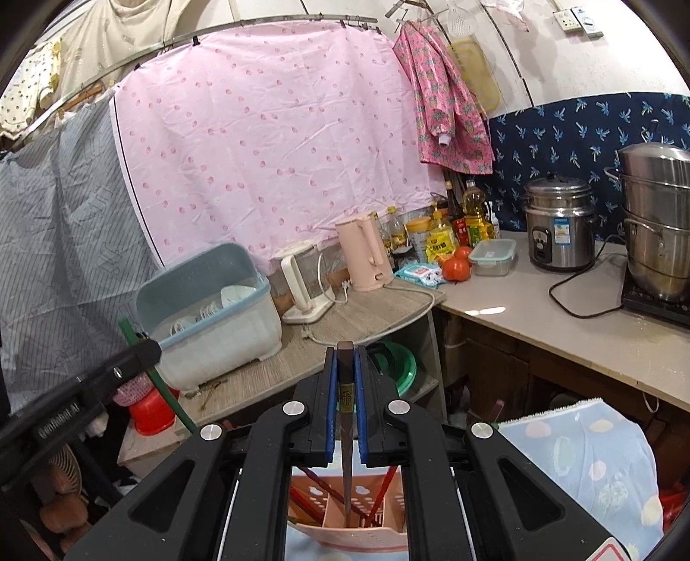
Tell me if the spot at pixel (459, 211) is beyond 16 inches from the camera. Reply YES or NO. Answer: YES
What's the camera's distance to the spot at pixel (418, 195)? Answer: 110.1 centimeters
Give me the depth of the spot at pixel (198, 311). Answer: 78.0 centimeters
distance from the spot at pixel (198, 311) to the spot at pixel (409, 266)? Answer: 75.6 centimeters
